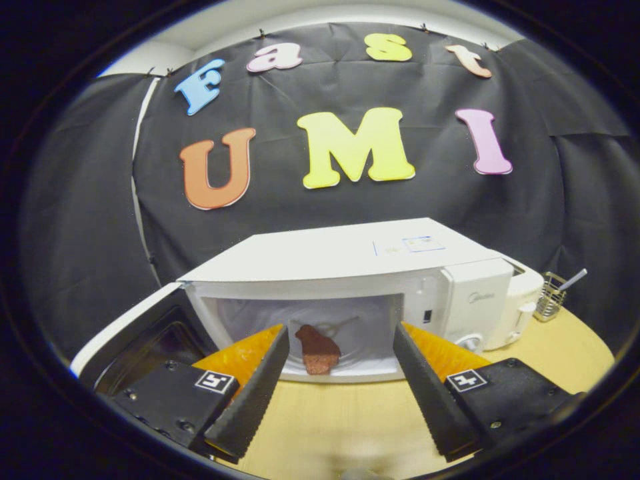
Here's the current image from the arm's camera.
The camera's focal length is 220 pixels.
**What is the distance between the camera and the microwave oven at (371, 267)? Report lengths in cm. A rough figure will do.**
23 cm

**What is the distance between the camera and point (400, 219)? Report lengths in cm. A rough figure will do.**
65 cm

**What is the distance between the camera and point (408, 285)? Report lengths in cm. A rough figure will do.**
21 cm

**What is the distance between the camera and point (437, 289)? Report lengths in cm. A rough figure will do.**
21 cm

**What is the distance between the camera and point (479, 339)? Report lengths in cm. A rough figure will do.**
18 cm

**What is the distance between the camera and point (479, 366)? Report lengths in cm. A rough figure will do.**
6 cm

